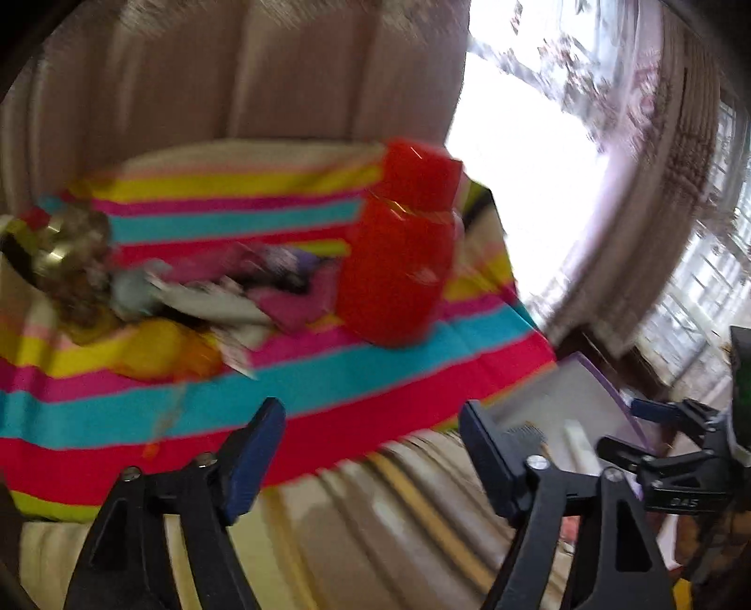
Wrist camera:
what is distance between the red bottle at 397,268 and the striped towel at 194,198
About 47.9 cm, straight-line.
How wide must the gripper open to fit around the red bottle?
Best guess: 10.8 cm.
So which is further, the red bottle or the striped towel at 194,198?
The striped towel lies farther out.
